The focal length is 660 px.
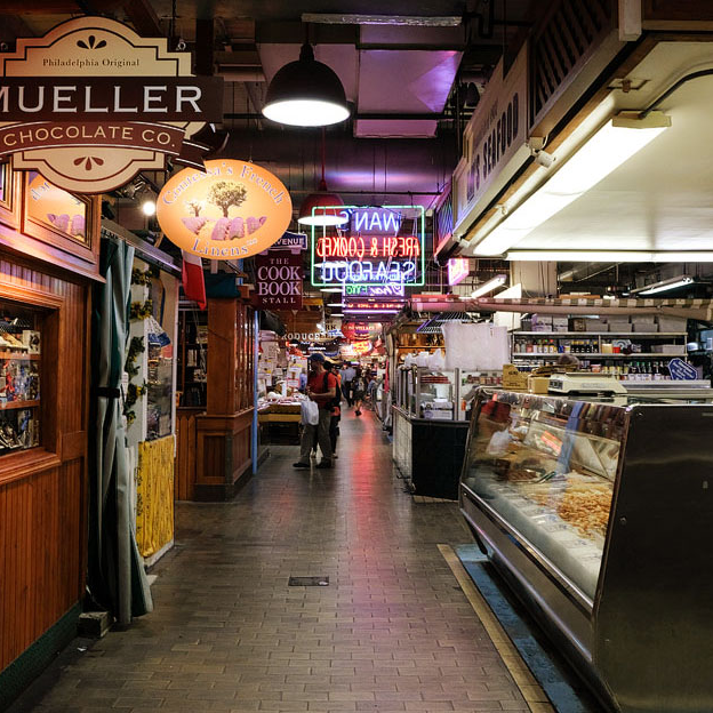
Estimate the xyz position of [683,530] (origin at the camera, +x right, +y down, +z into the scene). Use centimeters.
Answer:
(150, 80, 309)

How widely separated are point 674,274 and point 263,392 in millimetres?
13713

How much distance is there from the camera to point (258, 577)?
6.21m

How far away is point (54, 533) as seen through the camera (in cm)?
453

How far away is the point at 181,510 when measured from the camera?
9.14m

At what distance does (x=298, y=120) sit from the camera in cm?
499

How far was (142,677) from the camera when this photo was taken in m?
4.20

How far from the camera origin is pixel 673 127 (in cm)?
348

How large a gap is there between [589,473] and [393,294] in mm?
8430

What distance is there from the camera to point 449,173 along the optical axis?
9.62m

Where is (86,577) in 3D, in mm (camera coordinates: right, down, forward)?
(-2058, 1681, 5080)

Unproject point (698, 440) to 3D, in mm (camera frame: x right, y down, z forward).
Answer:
(1570, 384, 3076)

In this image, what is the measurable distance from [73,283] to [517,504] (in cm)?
381

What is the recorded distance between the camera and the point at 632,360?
16.8 meters

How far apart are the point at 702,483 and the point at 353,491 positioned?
7680 mm

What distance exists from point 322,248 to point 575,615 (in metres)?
7.94

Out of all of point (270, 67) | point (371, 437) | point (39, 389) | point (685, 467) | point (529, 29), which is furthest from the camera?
point (371, 437)

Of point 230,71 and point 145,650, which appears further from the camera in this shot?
point 230,71

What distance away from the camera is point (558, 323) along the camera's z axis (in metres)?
16.5

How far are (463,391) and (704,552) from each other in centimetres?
674

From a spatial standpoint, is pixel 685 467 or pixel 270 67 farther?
pixel 270 67

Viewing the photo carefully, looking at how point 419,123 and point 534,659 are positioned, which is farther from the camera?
point 419,123

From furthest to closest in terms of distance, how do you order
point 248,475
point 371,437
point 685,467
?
point 371,437, point 248,475, point 685,467
